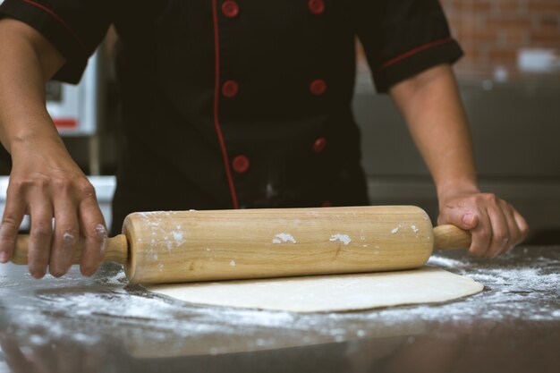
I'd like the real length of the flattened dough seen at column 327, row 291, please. 0.293 m
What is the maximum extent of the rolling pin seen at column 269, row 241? 0.418 m
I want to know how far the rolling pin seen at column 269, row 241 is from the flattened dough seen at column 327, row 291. 0.075 m
